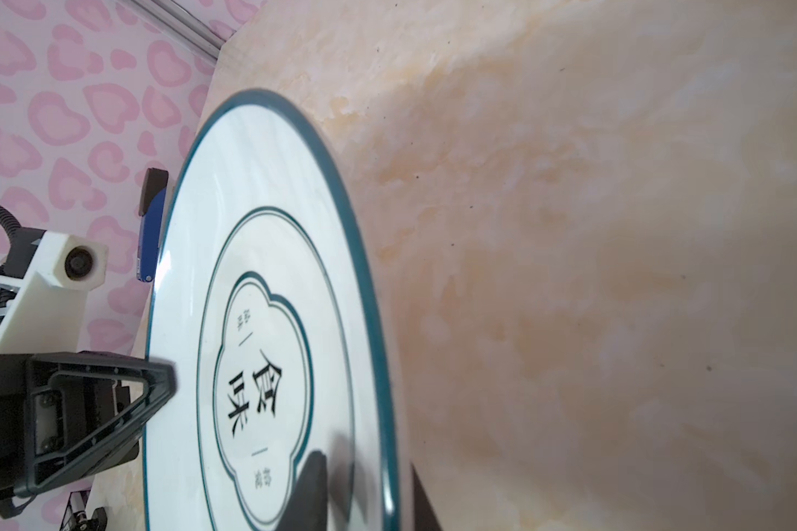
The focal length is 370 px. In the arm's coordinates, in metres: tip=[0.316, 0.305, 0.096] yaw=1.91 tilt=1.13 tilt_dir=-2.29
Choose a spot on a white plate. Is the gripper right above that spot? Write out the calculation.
White plate: at (263, 316)
Where the gripper would land: (501, 460)
Gap right in the image ≈ -0.039 m
Gap up in the image ≈ 0.047 m
Image right, in the arm's axes = (cos(yaw), sin(yaw)) = (cos(1.91), sin(1.91)) = (-0.333, 0.943)
Image up, in the arm's axes = (-sin(yaw), cos(yaw)) = (-0.943, -0.333)
Move = gap right × image right + gap up × image up = -0.039 × (-0.333, 0.943) + 0.047 × (-0.943, -0.333) = (-0.031, -0.052) m
New position = tip + move = (0.316, 0.305) + (-0.031, -0.052) = (0.285, 0.253) m
Length of the move = √((-0.031)² + (-0.052)²) = 0.061 m
Lined up (within 0.02 m)? 0.061 ≥ 0.02, so no
